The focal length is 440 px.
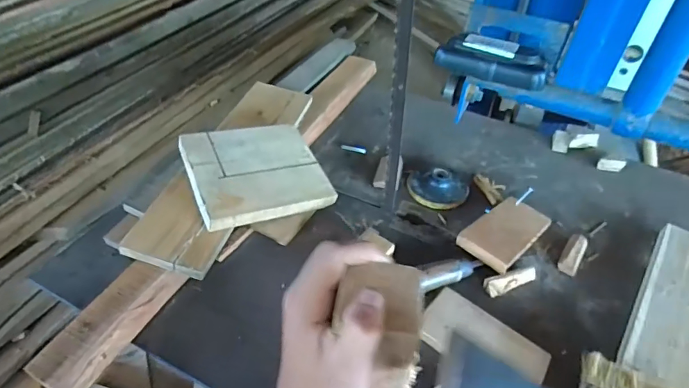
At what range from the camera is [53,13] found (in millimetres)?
1300

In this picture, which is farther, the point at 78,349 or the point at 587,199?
the point at 587,199

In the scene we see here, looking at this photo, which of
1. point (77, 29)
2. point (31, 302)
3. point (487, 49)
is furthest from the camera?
point (77, 29)

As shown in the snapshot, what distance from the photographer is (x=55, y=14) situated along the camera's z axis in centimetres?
130.3

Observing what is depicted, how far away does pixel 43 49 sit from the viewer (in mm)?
1302

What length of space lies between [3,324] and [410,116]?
1.16 metres

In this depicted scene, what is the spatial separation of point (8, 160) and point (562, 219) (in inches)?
53.97

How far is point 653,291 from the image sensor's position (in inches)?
21.07

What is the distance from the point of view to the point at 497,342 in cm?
48.7

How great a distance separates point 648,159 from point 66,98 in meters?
1.64

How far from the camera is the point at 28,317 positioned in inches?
45.38

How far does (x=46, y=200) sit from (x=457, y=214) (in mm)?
1189

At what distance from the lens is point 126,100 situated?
146.2 cm

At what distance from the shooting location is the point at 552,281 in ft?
1.84

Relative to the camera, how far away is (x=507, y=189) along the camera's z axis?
2.253ft

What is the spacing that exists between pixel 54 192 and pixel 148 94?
0.44 metres

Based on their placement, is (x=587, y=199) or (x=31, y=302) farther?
(x=31, y=302)

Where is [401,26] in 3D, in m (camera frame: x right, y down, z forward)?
(0.055, -0.162, 0.429)

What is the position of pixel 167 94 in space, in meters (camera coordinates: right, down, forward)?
(-0.632, -0.355, 1.573)

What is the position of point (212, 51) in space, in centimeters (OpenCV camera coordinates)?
(-52.3, -56.4, 175.4)

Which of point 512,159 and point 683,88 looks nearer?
point 512,159

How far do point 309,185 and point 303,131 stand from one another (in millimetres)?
163

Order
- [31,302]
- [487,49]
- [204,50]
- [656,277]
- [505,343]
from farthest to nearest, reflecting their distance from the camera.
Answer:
1. [204,50]
2. [31,302]
3. [656,277]
4. [505,343]
5. [487,49]
